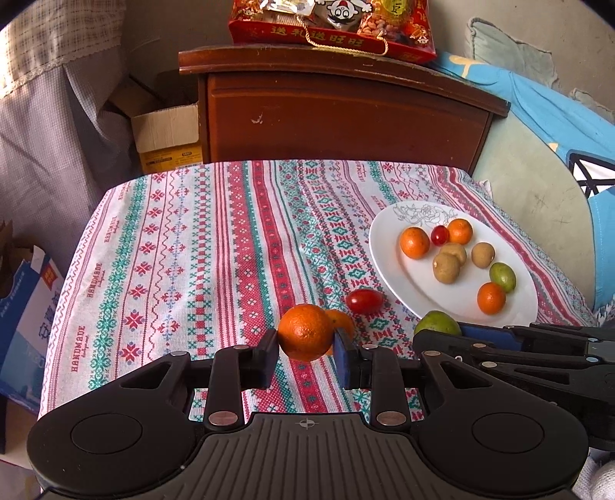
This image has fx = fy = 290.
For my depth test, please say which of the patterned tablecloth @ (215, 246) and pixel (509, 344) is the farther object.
the patterned tablecloth @ (215, 246)

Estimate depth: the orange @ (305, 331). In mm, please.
142 millimetres

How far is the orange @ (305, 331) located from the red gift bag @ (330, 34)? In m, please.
0.527 metres

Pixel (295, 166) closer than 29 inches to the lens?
yes

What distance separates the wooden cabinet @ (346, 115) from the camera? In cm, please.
34.1 centimetres

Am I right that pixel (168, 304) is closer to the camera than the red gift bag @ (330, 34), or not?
yes

